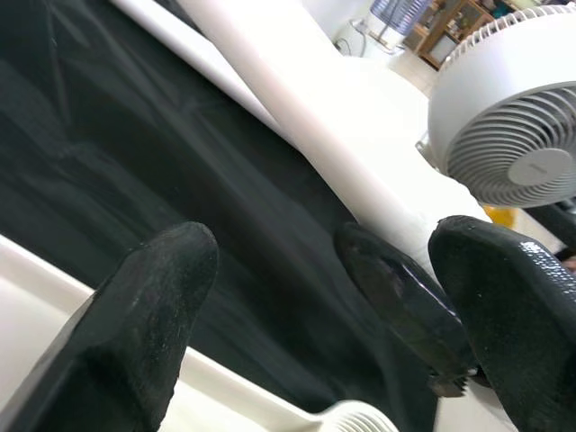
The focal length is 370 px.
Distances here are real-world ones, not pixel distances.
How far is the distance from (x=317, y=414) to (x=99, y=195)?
0.533ft

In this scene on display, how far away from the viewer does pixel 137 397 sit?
0.06 m

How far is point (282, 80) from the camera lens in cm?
13.6

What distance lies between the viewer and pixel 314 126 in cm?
13.3

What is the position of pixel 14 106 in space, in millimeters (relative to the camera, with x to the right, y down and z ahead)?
(-159, -63, 208)

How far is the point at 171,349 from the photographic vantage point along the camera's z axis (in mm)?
69

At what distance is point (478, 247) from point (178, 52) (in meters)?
0.30

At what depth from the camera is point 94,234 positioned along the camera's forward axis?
0.593 ft

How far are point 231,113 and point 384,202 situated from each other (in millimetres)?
206

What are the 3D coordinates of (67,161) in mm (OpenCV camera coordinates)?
(-124, -31, 201)

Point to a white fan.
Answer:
[514,116]

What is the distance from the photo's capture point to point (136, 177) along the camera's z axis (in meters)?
0.22

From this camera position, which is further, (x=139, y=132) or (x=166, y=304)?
(x=139, y=132)

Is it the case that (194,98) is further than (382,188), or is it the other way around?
(194,98)

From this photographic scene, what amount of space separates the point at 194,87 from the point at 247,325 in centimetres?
20.2

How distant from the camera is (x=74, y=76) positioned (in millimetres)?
246

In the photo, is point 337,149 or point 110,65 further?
point 110,65

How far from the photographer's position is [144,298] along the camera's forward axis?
0.203 feet
